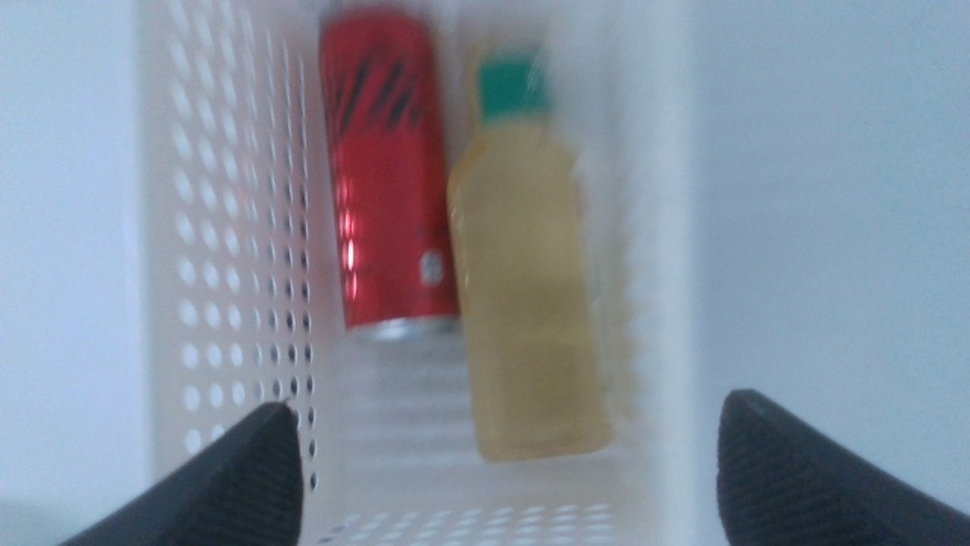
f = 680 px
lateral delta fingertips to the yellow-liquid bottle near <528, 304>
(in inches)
Right by 0.5 inches.

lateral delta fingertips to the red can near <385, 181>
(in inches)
Left by 1.8 inches.

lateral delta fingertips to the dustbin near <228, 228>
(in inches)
Left by 4.3 inches.

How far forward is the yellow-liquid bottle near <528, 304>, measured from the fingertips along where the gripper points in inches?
5.9 inches.

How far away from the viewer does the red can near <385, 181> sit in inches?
11.3 inches.

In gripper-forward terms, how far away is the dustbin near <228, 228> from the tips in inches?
6.6 inches.

